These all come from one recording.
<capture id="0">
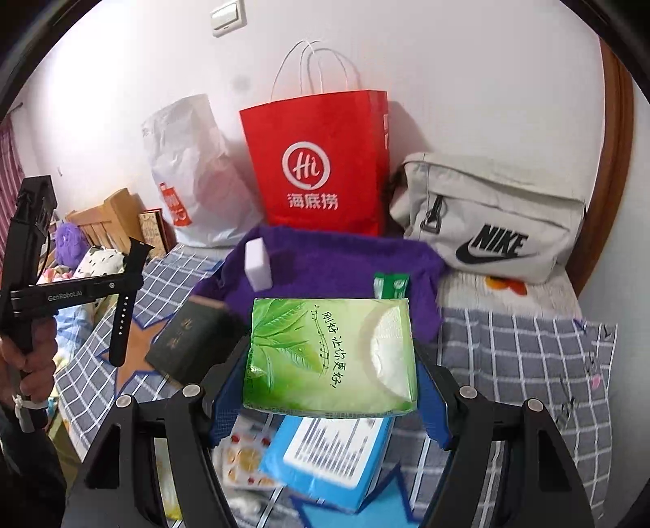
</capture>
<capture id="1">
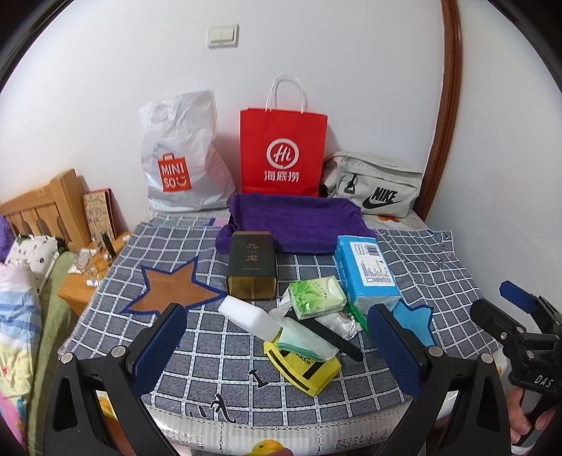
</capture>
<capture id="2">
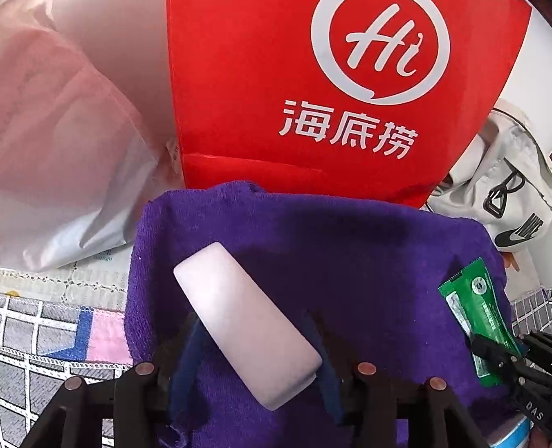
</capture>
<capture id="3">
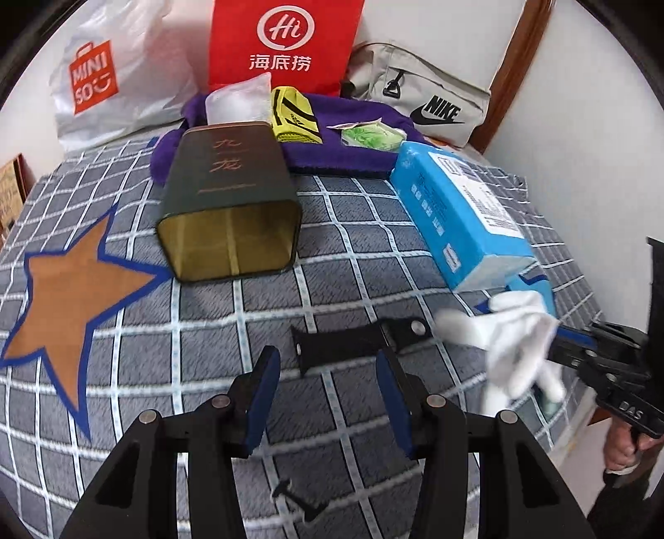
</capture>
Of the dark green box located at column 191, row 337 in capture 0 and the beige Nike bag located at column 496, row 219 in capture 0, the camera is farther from the beige Nike bag.
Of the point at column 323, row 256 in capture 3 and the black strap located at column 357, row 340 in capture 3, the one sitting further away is the point at column 323, row 256 in capture 3.
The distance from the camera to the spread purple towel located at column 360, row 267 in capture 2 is 0.192 m.
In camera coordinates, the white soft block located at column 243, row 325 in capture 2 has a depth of 0.095 m.
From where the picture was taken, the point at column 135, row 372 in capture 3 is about 0.110 m away.
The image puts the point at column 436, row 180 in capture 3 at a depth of 0.194 m.
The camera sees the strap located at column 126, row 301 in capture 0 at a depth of 0.184 m.
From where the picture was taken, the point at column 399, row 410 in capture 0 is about 0.083 m away.
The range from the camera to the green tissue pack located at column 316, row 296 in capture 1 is 0.290 m.
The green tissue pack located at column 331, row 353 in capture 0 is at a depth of 0.097 m.
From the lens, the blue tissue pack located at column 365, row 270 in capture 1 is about 0.355 m away.
